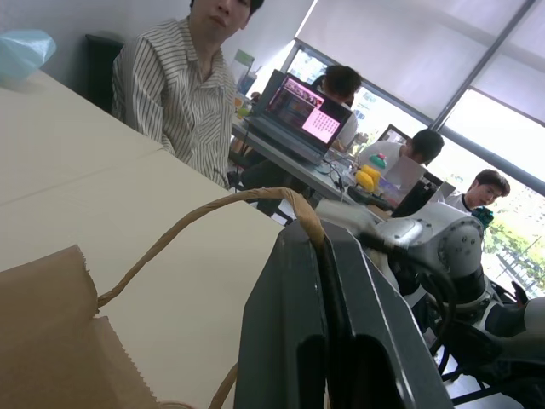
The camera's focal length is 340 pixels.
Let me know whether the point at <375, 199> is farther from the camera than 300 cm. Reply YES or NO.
NO
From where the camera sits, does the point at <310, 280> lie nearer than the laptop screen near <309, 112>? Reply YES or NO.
YES
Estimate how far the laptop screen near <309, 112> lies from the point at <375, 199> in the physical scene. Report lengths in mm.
470 mm
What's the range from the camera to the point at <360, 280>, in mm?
66 mm
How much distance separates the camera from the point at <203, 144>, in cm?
105.8 cm
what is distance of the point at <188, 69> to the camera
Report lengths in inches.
36.2 in
